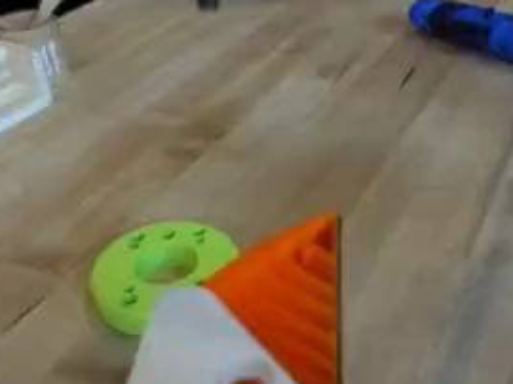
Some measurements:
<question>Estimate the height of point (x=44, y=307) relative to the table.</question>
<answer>about 0.0 inches</answer>
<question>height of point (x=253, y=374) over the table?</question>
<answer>about 8.7 inches</answer>
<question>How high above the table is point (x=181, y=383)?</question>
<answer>about 8.7 inches</answer>
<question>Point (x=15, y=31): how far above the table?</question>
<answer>about 2.1 inches</answer>
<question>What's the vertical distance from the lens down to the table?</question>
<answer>about 11.4 inches</answer>
